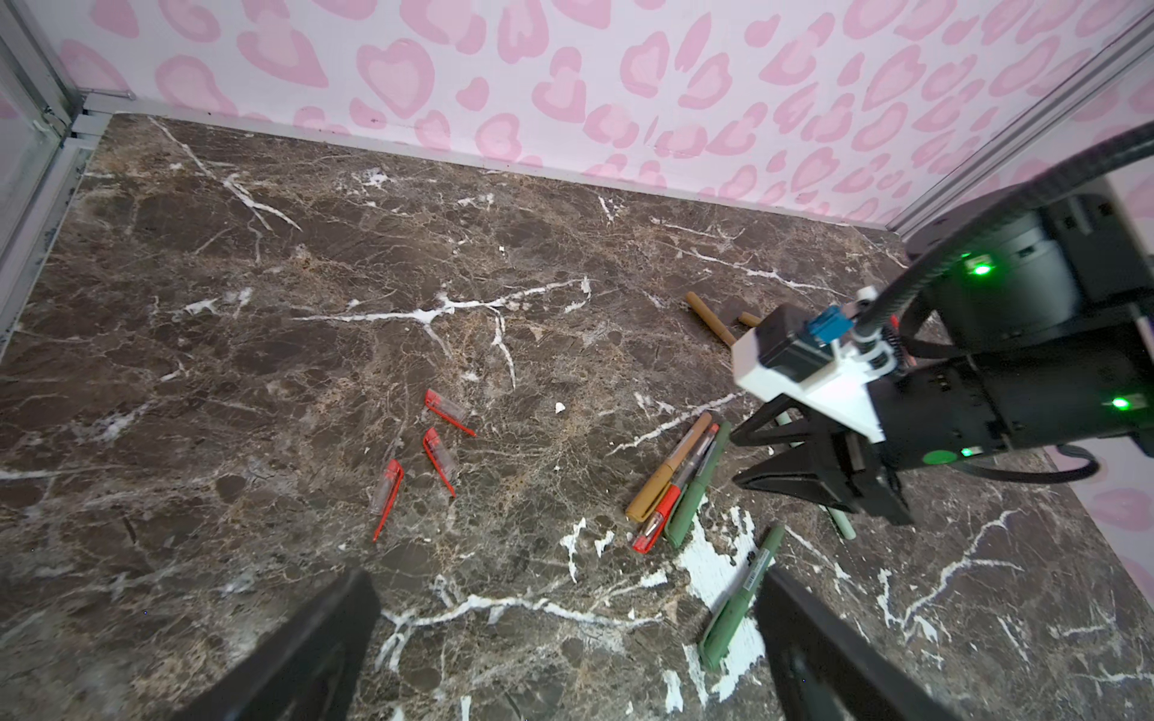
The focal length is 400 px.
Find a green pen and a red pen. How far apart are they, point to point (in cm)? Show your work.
Green pen: pixel (727, 619), depth ≈ 31.5 cm
Red pen: pixel (651, 529), depth ≈ 33.2 cm
Offset in the image plane ≈ 8.2 cm
Depth offset = 33.2 - 31.5 = 1.7 cm
Distance = √(offset in the image plane² + depth offset²) = √(8.2² + 1.7²) = 8.4 cm
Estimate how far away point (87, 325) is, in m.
0.277
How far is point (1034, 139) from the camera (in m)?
0.626
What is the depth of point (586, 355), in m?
0.401
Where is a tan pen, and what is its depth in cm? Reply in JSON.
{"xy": [655, 486], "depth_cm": 34.7}
